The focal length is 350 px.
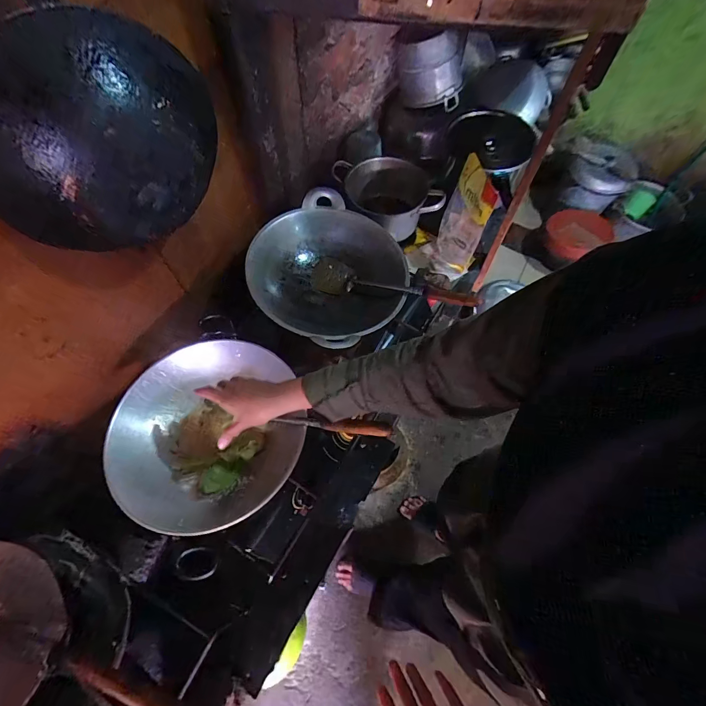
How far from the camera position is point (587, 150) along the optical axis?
156.5 centimetres

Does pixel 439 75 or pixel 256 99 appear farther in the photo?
pixel 439 75

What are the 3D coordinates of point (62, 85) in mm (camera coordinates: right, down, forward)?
(-297, -274, 360)

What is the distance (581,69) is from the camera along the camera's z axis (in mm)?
585

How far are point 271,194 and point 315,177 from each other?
212 mm

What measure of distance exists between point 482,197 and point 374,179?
13.59 inches

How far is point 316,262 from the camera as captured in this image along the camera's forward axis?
85.9 centimetres

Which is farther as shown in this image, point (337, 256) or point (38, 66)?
point (337, 256)

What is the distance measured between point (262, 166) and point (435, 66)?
2.207ft

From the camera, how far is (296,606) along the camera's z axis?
2.370 feet

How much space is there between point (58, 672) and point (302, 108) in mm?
1190

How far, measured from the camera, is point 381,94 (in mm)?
1145

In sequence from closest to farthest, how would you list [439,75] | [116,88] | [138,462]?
1. [116,88]
2. [138,462]
3. [439,75]

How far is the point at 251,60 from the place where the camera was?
2.043ft

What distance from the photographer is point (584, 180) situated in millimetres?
1658

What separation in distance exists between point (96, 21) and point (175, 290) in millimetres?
480

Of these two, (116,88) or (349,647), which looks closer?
(116,88)

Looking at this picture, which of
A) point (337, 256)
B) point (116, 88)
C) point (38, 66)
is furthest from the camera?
point (337, 256)

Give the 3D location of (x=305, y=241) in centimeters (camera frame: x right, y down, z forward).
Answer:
(-11.5, -27.0, 85.3)

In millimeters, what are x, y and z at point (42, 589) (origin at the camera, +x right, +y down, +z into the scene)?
(-486, 370, 551)

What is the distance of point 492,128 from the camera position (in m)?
1.082

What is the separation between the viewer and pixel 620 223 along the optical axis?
1763 mm

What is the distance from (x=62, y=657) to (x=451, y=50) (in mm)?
1577
